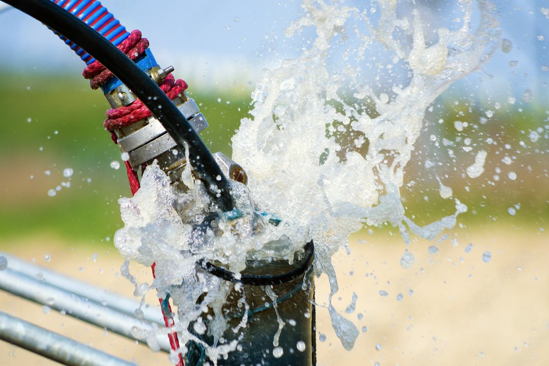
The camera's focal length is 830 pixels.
Q: Please report the distance between the lens and the metal fitting at pixel 158,139. Tell me briefly.
A: The metal fitting at pixel 158,139 sits about 0.936 meters away.
Q: How much extra depth does point 273,109 have over point 151,150? Tell me briefly.
A: by 0.327 meters
Q: Out of point 278,173 and the red rope knot at pixel 139,107, which one is the farther away? Tell me briefly.
A: That would be point 278,173.
Q: quick q: point 200,276 under 0.7 meters from the cam? True or false?
A: False.
